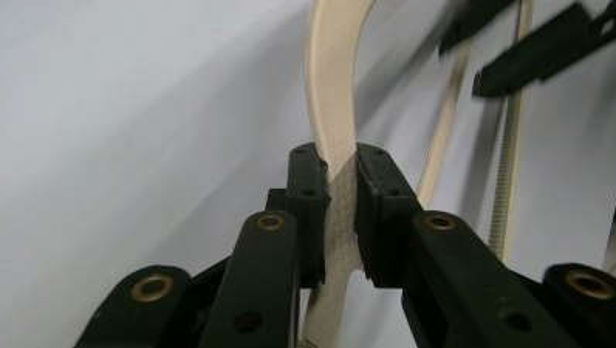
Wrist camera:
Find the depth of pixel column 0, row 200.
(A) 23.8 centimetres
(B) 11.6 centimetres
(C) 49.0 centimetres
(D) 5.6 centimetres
B
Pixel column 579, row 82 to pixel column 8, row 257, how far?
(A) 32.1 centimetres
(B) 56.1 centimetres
A
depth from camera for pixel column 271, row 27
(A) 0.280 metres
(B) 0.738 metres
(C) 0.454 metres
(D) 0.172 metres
D
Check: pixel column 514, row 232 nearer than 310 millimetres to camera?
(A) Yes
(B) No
A
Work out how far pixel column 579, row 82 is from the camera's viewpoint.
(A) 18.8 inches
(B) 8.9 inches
B
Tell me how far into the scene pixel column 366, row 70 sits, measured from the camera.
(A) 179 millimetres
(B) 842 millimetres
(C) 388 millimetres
A
